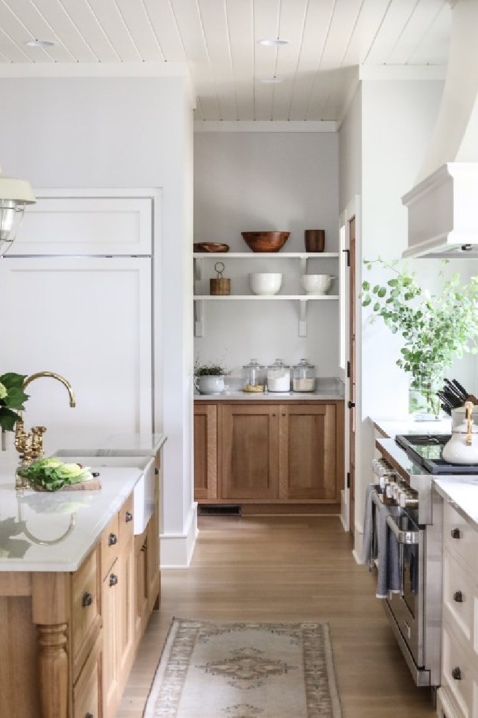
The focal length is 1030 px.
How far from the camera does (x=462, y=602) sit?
330cm

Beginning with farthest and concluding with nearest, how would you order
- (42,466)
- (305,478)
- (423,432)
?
(305,478)
(423,432)
(42,466)

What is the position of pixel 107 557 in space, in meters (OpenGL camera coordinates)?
(-0.42, -0.64, -3.32)

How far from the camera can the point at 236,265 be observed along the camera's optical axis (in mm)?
7690

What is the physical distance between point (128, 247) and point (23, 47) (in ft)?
3.89

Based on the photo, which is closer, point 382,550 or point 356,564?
point 382,550

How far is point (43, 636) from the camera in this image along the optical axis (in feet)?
8.46

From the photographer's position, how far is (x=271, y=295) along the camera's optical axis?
7483mm

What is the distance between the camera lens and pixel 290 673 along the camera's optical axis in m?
4.12

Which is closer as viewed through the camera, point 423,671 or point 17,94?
point 423,671

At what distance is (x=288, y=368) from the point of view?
7.60m

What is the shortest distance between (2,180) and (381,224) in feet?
8.00

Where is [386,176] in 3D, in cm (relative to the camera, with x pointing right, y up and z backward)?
(81, 100, -561)

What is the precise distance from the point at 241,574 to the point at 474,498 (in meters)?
2.56

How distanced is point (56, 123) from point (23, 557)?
12.0ft

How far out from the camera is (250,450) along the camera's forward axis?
282 inches

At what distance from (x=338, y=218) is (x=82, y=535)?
507 centimetres

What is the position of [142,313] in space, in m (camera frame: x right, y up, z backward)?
(-0.54, 0.25, -5.76)

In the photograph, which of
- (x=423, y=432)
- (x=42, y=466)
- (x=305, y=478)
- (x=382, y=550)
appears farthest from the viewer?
(x=305, y=478)

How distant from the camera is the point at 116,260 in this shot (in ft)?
18.9

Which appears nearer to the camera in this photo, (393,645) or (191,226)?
(393,645)

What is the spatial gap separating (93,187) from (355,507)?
2.41m

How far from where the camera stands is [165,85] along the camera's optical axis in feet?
18.7
